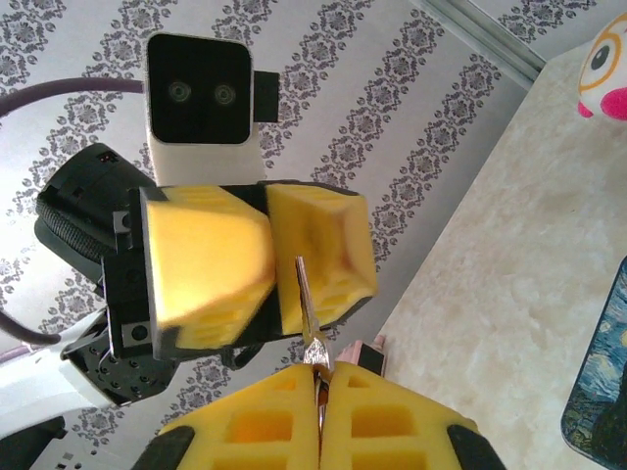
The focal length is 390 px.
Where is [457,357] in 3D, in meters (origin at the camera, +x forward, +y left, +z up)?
(0.449, -0.168, -0.139)

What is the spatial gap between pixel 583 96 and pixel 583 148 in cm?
7.5

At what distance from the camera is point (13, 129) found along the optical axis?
61.3 cm

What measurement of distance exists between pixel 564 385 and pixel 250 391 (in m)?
0.33

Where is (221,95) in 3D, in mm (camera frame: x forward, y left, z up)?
(164, 39, 61)

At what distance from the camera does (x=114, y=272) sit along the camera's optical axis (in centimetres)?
15.0

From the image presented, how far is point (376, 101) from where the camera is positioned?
0.68 metres

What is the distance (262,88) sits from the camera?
0.17 meters

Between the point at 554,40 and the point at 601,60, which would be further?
the point at 554,40

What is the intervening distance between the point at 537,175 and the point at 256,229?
0.52 m

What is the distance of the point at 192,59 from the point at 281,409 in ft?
0.47

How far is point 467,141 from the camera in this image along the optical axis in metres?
0.71

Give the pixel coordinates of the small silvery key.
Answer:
(307,313)

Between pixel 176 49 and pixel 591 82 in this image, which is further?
pixel 591 82

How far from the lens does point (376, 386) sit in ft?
0.26

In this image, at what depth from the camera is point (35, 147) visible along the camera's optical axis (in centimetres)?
62.0

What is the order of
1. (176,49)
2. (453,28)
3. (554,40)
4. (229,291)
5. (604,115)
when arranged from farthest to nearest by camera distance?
(453,28), (554,40), (604,115), (176,49), (229,291)

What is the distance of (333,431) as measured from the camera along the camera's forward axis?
0.206ft
